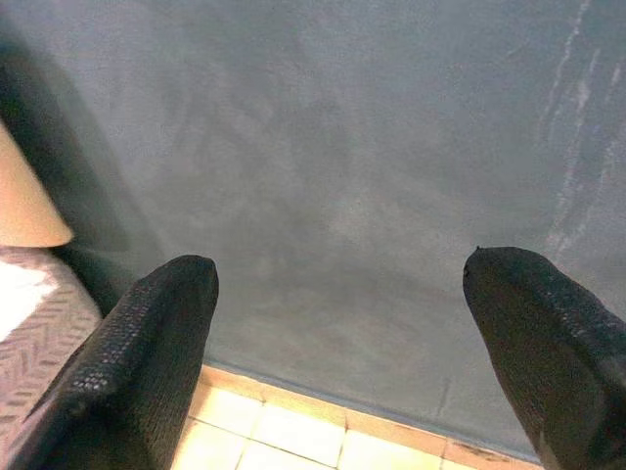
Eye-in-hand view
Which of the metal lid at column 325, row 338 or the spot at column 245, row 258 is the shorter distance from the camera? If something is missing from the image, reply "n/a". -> n/a
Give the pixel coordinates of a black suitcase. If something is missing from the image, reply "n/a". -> n/a
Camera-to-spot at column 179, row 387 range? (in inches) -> 2.9 inches
